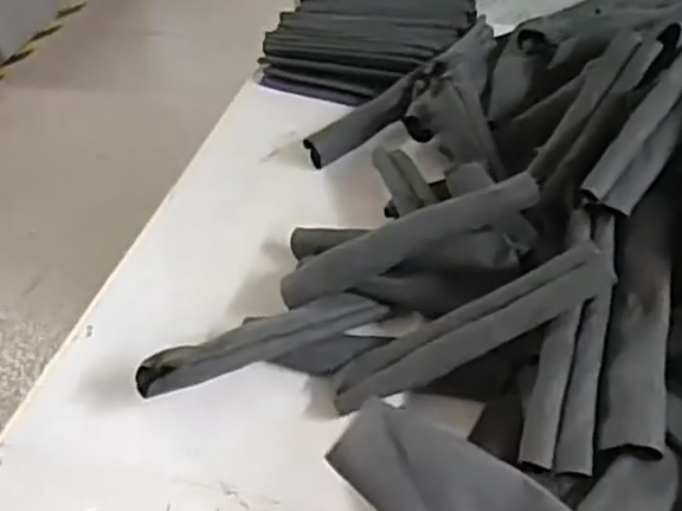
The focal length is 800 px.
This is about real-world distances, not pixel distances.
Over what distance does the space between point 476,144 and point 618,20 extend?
0.243 metres

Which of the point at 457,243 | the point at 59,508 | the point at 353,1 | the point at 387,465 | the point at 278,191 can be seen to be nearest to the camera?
the point at 387,465

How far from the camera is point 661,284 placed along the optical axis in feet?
1.599

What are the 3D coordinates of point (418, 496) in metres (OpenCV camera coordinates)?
(0.026, 0.082, 0.273)

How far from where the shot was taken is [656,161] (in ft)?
1.705

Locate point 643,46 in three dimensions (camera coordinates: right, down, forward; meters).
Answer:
(0.207, -0.143, 0.559)

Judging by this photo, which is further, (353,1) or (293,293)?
(353,1)

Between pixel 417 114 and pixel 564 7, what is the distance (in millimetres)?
309

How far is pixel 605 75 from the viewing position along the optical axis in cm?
56.2

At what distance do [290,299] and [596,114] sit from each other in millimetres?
248

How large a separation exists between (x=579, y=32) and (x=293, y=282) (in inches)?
15.22

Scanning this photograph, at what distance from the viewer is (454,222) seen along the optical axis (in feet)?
1.781

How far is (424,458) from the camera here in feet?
0.901

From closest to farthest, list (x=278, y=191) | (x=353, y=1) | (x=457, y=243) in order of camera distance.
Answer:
(x=457, y=243) → (x=278, y=191) → (x=353, y=1)

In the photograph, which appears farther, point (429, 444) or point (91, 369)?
point (91, 369)

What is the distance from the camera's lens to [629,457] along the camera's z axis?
421 millimetres

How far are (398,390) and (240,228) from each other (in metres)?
0.231

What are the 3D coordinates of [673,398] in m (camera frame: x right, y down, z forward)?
(0.180, 0.078, 0.444)

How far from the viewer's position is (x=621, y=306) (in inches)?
19.15

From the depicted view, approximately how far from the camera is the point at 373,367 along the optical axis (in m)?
0.514

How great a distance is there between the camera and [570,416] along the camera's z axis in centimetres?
43.8

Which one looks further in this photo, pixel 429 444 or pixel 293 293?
pixel 293 293

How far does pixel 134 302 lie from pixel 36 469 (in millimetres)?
149
